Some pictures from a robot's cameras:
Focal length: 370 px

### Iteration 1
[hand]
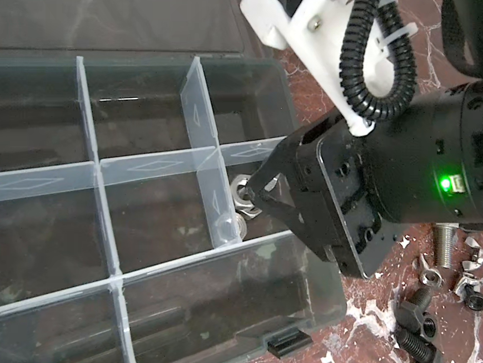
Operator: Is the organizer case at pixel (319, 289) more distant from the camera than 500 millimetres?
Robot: no
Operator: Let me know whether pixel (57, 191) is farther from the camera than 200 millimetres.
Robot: yes

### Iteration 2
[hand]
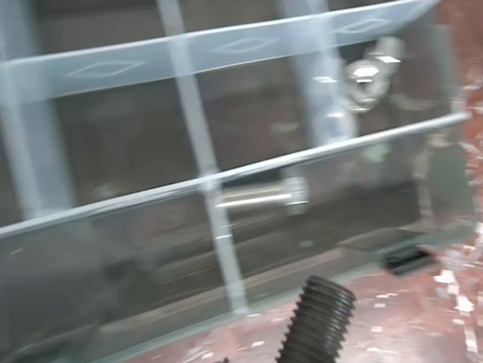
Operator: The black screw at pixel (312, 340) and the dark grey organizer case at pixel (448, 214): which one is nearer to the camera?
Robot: the black screw
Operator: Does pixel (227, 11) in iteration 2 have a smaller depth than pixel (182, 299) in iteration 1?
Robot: yes

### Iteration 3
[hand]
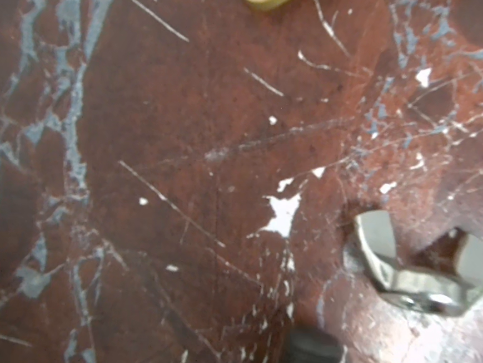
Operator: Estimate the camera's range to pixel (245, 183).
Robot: roughly 103 millimetres
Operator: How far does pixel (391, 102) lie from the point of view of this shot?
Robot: roughly 97 millimetres
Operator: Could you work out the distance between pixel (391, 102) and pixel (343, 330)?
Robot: roughly 60 millimetres

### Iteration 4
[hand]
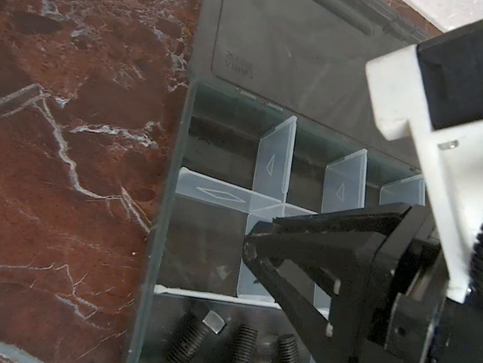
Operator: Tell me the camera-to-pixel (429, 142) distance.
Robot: roughly 130 millimetres
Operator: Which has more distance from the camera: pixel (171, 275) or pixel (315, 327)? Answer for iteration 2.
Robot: pixel (171, 275)
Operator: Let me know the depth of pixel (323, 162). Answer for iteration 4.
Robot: roughly 349 millimetres
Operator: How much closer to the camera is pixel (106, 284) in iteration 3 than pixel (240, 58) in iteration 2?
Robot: 118 millimetres
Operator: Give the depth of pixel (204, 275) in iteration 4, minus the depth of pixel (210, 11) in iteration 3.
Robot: 184 millimetres
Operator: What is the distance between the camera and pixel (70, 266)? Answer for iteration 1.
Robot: roughly 261 millimetres
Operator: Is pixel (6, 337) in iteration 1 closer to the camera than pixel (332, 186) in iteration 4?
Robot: yes
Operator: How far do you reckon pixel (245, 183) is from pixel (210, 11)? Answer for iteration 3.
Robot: roughly 43 millimetres
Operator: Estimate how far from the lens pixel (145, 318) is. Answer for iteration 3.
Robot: roughly 108 millimetres
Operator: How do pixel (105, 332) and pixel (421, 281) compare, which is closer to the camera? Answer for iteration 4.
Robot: pixel (421, 281)
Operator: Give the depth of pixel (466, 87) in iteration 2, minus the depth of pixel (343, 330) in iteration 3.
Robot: 158 millimetres
